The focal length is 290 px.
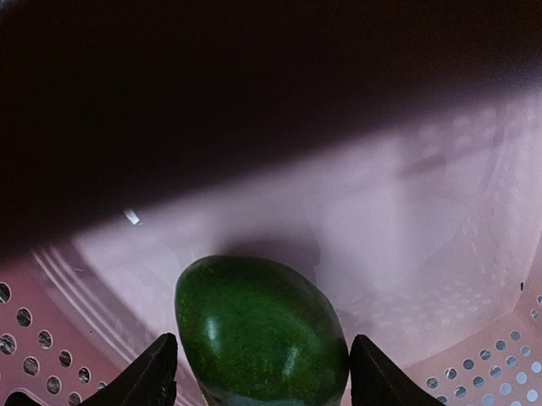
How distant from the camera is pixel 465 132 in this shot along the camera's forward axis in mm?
89

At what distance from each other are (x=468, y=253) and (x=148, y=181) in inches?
5.74

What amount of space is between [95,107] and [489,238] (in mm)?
177

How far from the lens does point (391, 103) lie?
84 millimetres

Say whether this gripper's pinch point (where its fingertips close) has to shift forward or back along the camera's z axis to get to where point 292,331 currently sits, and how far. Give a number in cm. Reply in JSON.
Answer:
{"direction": "back", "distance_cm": 1.7}

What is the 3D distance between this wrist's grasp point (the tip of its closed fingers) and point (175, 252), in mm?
48

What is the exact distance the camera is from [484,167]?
0.096m

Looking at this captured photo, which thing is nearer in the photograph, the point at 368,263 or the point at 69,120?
the point at 69,120

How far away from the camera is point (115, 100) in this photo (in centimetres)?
7.7

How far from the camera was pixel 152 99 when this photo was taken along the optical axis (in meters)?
0.078

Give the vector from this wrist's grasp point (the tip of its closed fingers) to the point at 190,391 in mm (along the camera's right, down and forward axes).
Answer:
(-45, 64, 56)

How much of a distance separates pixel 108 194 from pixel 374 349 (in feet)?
0.331

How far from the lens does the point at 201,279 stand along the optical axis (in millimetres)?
86

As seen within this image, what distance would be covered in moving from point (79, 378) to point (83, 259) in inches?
2.54

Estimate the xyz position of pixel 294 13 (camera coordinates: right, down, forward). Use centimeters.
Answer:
(0.9, -5.5, 7.1)

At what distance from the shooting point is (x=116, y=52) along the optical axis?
0.070 meters

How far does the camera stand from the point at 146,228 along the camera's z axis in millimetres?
96

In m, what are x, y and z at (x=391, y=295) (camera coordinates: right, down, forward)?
(0.061, 0.044, 0.124)

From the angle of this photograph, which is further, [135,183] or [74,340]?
[74,340]

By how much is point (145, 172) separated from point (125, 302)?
0.063 metres

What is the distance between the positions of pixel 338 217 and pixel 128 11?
0.317 ft

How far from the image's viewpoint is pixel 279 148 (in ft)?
0.289

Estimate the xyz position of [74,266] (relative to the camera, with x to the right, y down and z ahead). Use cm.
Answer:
(-7.8, 2.6, 10.2)

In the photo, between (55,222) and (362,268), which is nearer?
(55,222)

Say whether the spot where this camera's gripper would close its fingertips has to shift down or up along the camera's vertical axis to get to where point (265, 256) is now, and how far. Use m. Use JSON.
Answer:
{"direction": "up", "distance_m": 0.032}
